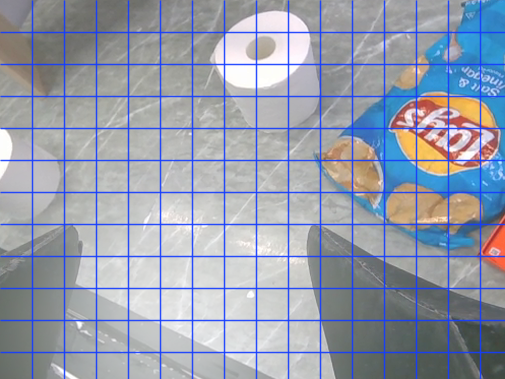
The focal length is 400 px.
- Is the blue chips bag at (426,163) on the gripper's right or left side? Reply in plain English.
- Hmm, right.
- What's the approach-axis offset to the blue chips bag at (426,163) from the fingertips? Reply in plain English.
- Something like 21.0 cm.
